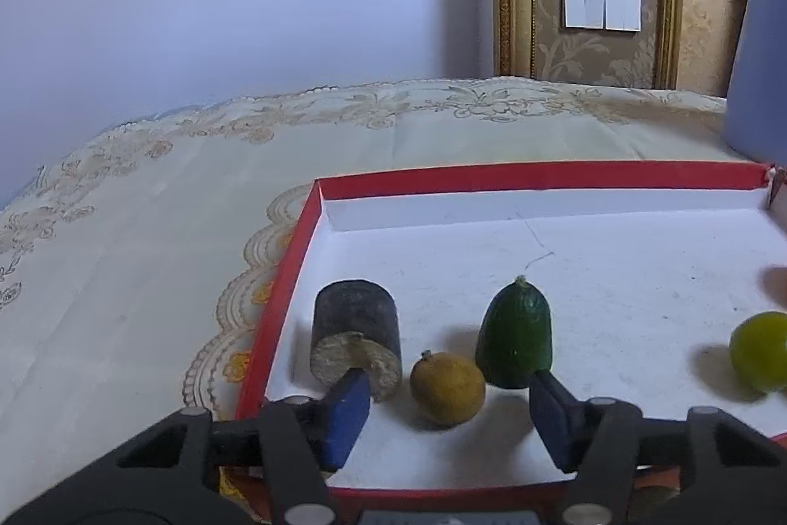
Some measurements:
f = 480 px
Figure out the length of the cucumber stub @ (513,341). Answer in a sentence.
My estimate is 0.040 m.
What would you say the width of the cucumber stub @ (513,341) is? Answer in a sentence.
I'd say 0.026 m.
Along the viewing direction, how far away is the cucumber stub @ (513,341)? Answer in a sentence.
It's roughly 0.165 m from the lens.
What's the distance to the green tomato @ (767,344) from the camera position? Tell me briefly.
0.151 m from the camera.
